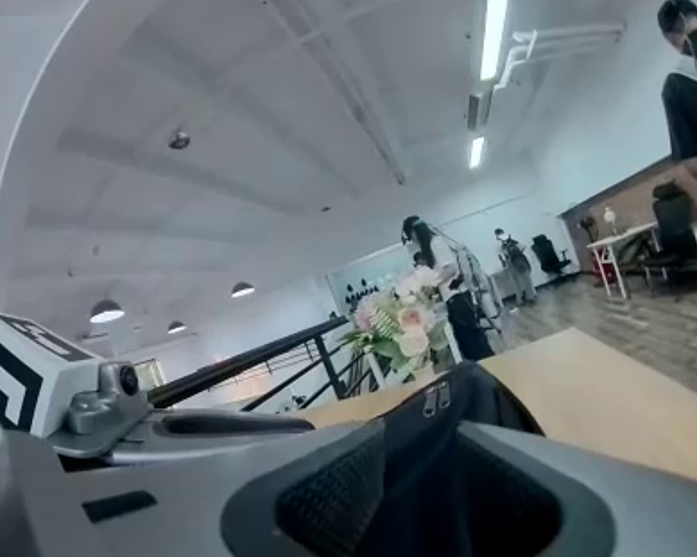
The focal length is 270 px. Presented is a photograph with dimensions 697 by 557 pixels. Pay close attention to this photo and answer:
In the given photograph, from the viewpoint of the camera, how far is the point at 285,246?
244.07 inches

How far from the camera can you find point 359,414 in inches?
27.45

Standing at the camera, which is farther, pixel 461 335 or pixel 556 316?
pixel 556 316

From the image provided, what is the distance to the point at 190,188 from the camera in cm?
393.8

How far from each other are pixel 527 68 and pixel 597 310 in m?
3.056

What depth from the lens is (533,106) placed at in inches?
122.56

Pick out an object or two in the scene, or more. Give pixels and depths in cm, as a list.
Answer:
- bag [439, 405]: 20.9 cm

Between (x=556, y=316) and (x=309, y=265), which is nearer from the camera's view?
(x=556, y=316)

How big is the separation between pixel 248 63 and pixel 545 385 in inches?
131.35

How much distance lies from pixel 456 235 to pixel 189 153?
4772 millimetres

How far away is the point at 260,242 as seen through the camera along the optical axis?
6340mm

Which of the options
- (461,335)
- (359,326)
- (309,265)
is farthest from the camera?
(309,265)

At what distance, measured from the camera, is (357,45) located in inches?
90.16

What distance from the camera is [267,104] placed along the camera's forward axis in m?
2.956

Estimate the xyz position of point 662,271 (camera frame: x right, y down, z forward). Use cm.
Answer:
(373.0, -14.2, 189.6)

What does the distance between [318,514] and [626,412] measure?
0.436 m

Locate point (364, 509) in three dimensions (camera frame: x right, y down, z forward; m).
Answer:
(0.002, 0.086, 0.082)

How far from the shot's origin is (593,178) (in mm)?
2718
